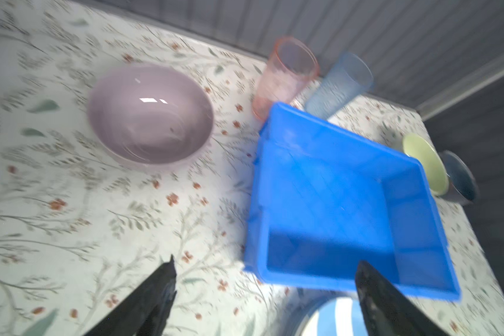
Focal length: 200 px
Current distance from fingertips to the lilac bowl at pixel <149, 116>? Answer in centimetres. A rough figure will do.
about 32 cm

